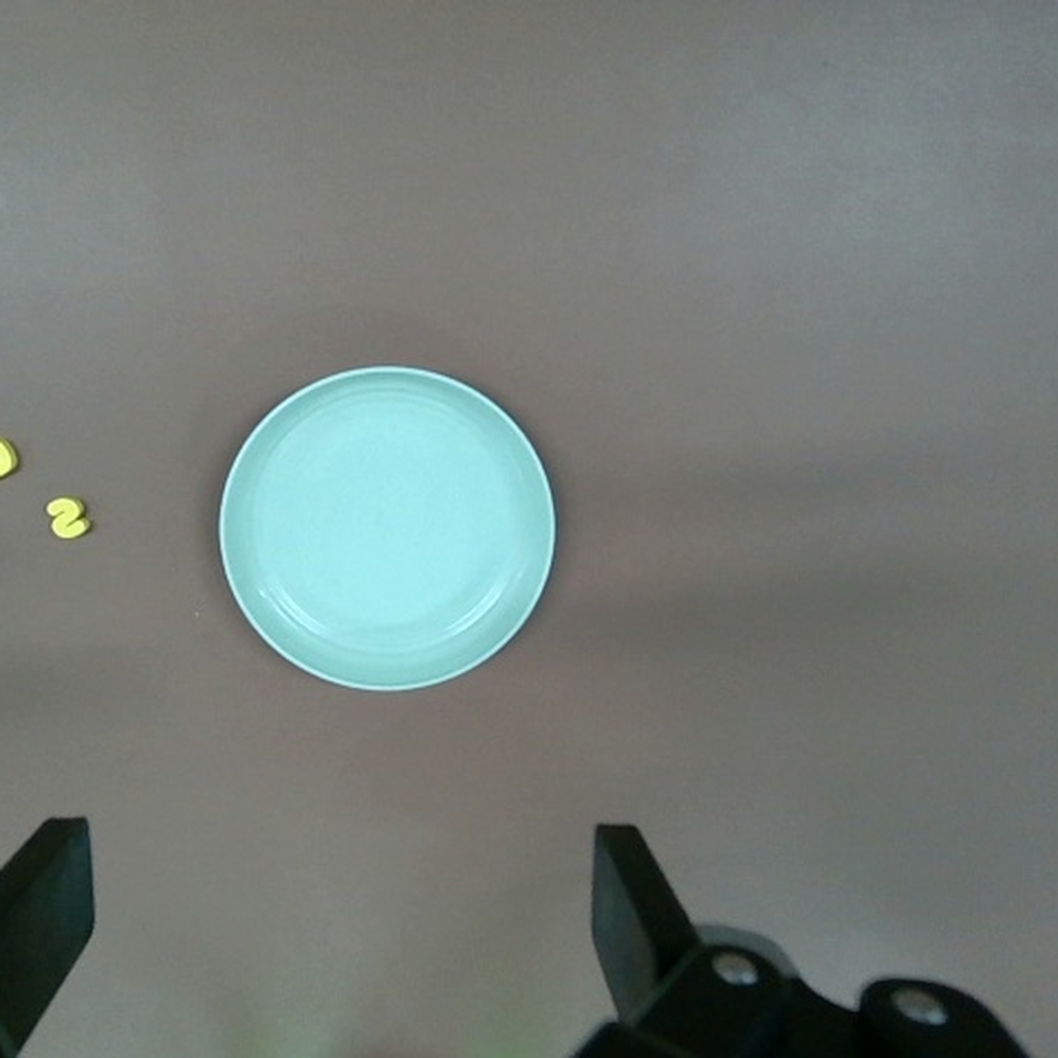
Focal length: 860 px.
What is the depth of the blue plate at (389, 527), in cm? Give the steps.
True size ≈ 19.8 cm
Edges: (221, 527), (554, 527)
Size in the image = 554 − 221 = 333 px
Depth = focal length × true size / size in the image = 860 × 19.8 / 333 = 51.1 cm
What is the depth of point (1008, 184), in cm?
48.9
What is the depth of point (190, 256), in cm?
48.9
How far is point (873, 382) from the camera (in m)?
0.515
